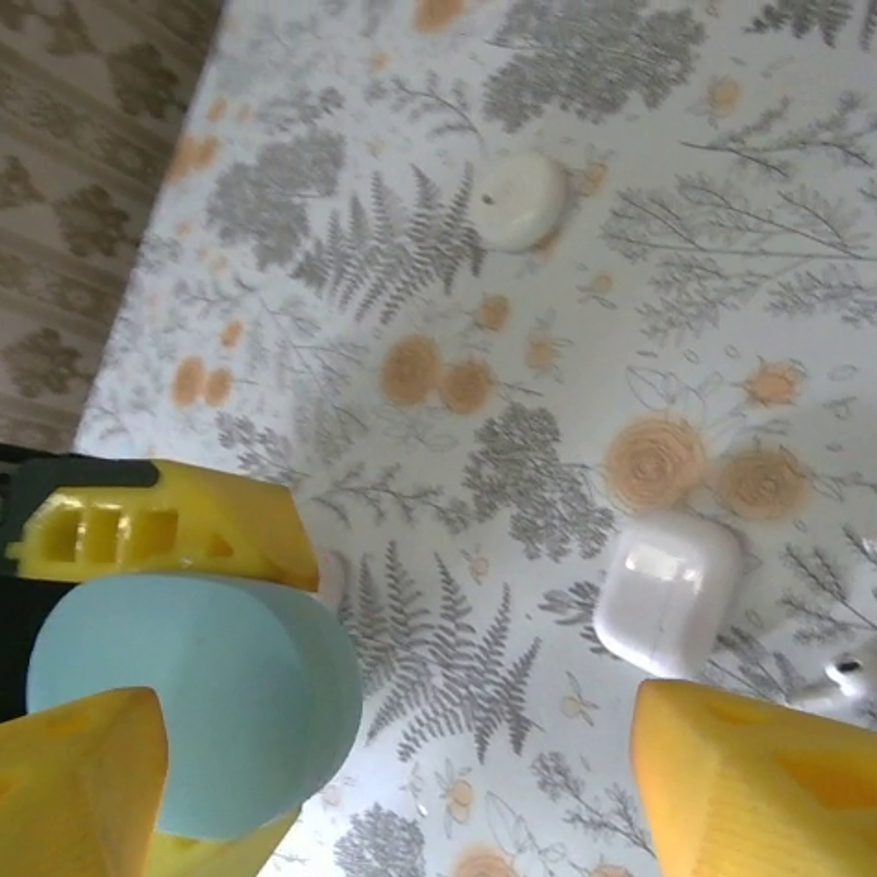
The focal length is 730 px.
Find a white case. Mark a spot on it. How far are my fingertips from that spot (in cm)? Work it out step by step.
Where the fingertips would meet: pixel (399, 718), depth ≈ 9.3 cm
White case: pixel (668, 589), depth ≈ 25.9 cm
Forward = object depth - fingertip depth = 25.9 - 9.3 = 16.6 cm
Right of the fingertips ≈ 9.9 cm
Down from the fingertips ≈ 1.7 cm
Total distance = sqrt(forward^2 + right^2 + down^2) = sqrt(16.6^2 + 9.9^2 + 1.7^2) = 19.4 cm
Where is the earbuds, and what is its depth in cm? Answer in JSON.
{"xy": [857, 676], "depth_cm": 22.3}
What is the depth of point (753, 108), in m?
0.299
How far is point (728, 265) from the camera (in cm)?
29.2
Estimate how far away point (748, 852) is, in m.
0.066
